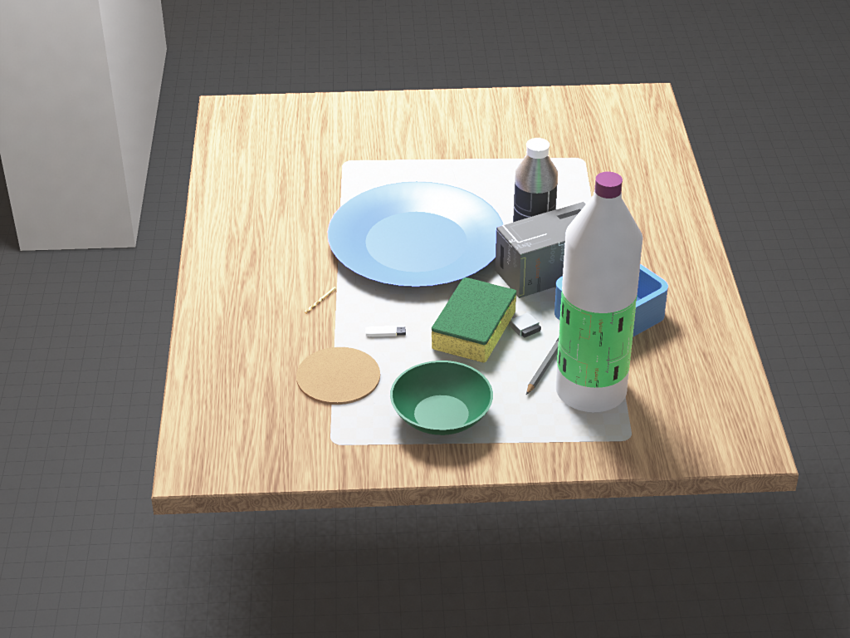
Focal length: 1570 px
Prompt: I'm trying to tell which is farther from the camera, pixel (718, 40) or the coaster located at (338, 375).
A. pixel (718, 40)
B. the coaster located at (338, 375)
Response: A. pixel (718, 40)

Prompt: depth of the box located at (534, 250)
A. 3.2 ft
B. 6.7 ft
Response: B. 6.7 ft

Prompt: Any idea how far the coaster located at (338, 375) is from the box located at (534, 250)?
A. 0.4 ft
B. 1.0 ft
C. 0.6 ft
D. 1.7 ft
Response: B. 1.0 ft

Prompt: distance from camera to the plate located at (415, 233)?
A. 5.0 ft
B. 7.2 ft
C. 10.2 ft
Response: B. 7.2 ft

